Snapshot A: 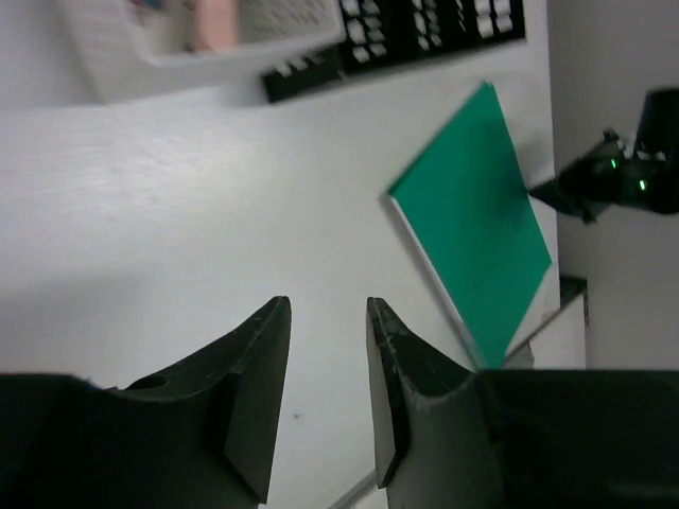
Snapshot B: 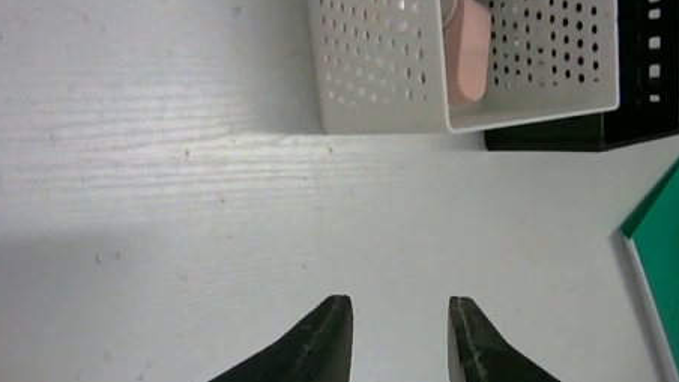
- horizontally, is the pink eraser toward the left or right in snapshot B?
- Right
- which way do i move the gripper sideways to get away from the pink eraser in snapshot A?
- Right
